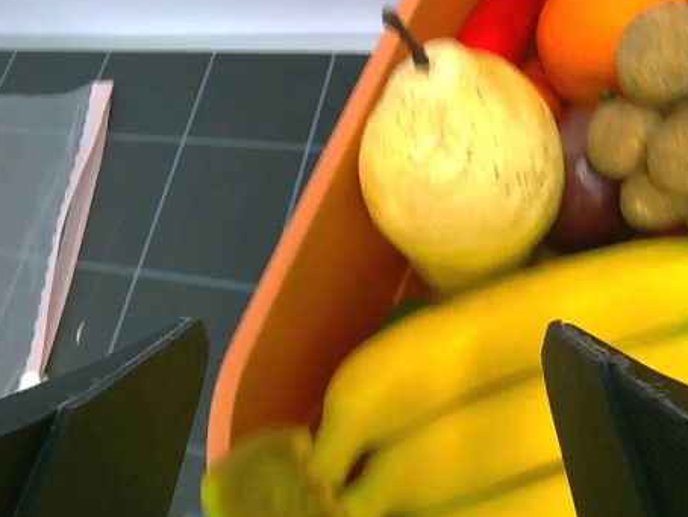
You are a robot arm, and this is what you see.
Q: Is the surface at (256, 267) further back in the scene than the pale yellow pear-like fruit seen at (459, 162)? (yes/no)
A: Yes.
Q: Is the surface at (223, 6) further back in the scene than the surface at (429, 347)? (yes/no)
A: Yes.
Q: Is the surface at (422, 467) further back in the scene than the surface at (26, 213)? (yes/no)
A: No.
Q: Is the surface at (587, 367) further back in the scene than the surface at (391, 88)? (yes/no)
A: No.
